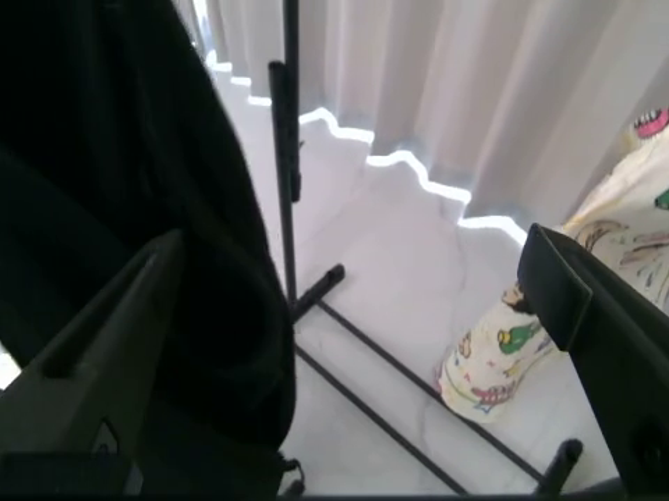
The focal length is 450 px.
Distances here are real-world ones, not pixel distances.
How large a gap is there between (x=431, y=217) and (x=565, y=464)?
752 mm

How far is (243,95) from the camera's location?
179.1cm

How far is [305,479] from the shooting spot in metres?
1.011

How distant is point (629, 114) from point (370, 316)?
2.539 feet

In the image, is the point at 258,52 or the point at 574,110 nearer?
the point at 574,110

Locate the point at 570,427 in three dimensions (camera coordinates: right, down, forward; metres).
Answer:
(0.571, 0.429, 1.099)

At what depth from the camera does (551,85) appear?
1.075 meters

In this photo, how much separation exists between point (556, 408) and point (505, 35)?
916 millimetres

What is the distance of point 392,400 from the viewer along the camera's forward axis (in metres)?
1.125

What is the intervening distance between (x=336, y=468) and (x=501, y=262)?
74.8 cm

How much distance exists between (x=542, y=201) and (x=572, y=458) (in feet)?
2.205

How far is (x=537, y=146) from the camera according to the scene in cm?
121.4

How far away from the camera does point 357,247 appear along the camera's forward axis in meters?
1.382

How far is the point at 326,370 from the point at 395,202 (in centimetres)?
60.6

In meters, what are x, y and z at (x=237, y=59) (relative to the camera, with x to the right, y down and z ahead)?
(-0.390, -0.775, 1.794)

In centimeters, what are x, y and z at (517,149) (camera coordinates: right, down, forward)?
(50.0, -27.8, 124.1)

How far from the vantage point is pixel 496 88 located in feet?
3.879

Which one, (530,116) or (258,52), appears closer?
(530,116)

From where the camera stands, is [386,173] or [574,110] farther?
[386,173]

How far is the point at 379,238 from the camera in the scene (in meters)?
1.402

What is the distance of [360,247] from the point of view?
4.535 feet
